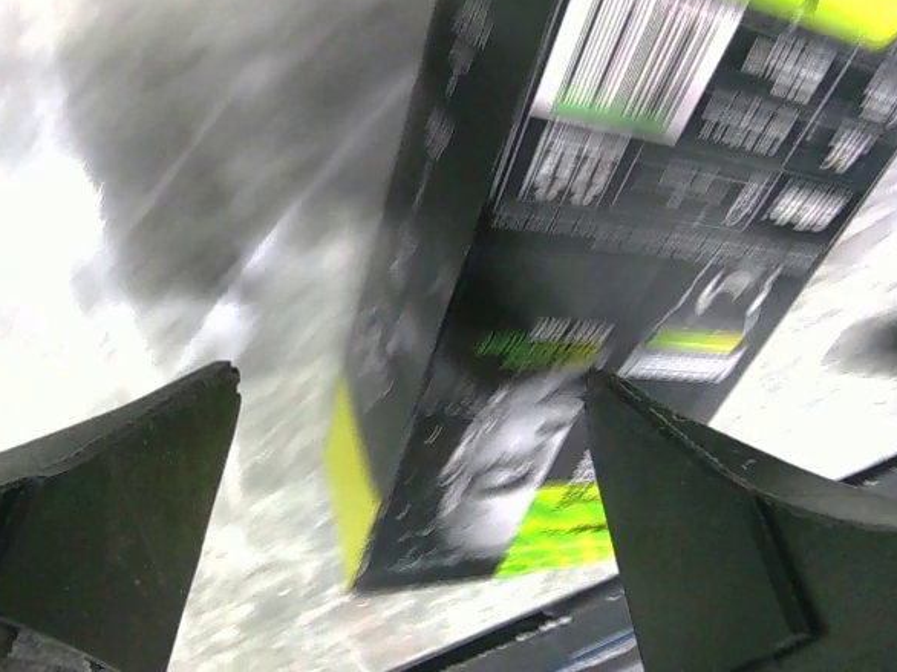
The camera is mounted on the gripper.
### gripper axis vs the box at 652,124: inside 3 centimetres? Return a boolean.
false

